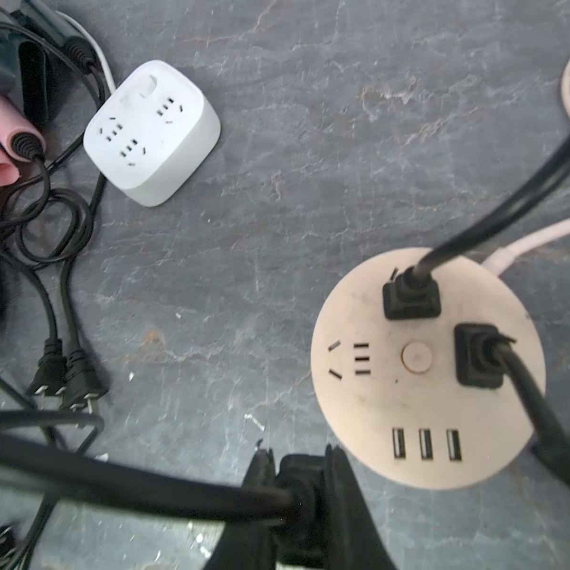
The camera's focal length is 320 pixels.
In this shot, the vertical image direction of the round beige socket hub with respect to the white square power strip is down.
direction to move the white square power strip to reach the round beige socket hub, left or right: right
Looking at the image, the white square power strip is positioned relative to the black plug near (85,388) in this vertical direction: up.
To reach the black plug, the round beige socket hub would have to move horizontally in the image, toward the left.
versus the round beige socket hub, the black plug in camera depth: farther
